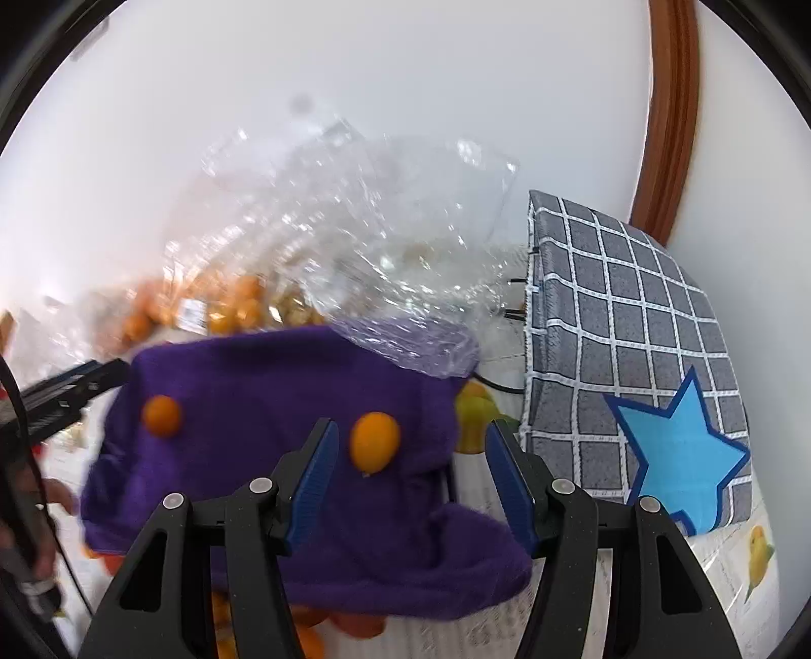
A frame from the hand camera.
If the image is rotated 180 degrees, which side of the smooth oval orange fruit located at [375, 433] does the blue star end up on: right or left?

left

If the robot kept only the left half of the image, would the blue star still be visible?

no

